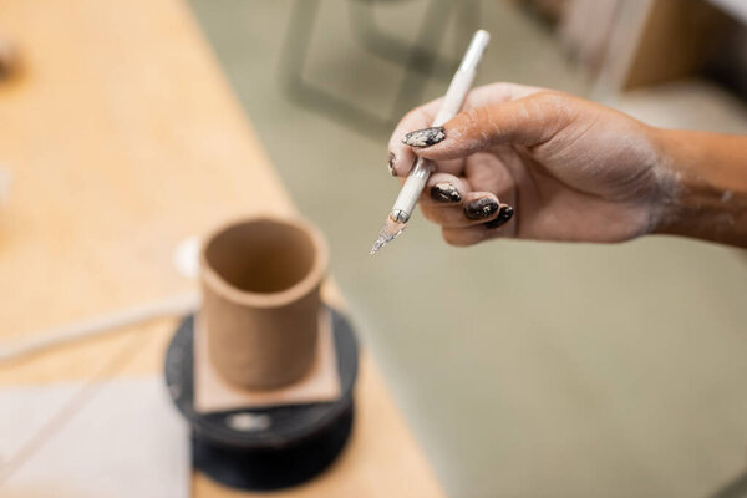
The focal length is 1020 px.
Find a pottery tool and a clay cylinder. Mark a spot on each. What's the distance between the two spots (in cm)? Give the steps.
Pottery tool: at (426, 164), depth ≈ 59.3 cm
Clay cylinder: at (262, 299), depth ≈ 62.9 cm
Gap across the image ≈ 12.8 cm
Depth gap = 62.9 − 59.3 = 3.6 cm
Total distance = √(gap across the image² + depth gap²) = √(12.8² + 3.6²) = 13.3 cm
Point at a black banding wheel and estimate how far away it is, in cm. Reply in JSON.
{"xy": [265, 427], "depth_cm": 68.0}
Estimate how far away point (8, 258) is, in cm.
81.4
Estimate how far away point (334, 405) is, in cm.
69.7
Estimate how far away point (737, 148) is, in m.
0.69
